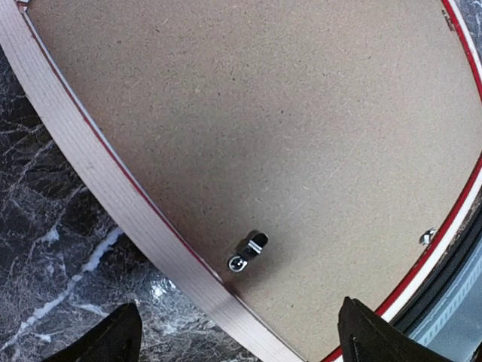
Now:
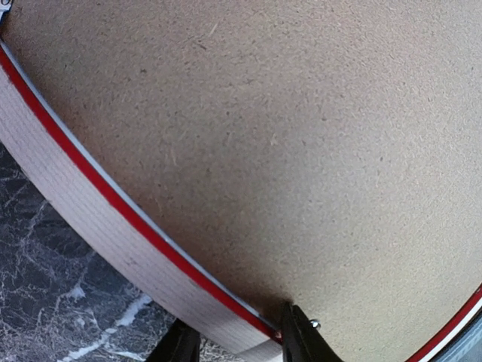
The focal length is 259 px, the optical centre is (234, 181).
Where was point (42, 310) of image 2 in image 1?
[16, 259]
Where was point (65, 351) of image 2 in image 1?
[31, 308]
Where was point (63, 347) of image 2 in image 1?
[29, 303]
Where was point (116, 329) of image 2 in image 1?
[81, 275]
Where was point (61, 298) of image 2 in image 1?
[36, 243]
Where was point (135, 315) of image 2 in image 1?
[100, 258]
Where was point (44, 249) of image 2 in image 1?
[31, 192]
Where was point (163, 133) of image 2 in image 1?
[140, 95]
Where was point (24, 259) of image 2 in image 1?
[10, 204]
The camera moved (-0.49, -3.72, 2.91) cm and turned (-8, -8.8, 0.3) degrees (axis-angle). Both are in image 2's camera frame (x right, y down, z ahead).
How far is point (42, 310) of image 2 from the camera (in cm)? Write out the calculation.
Match in image 1: (16, 259)
Lens distortion: too large to triangulate
Estimated depth: about 9.3 cm
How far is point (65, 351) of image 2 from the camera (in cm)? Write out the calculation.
Match in image 1: (31, 308)
Lens distortion: too large to triangulate
Estimated depth: about 10.2 cm
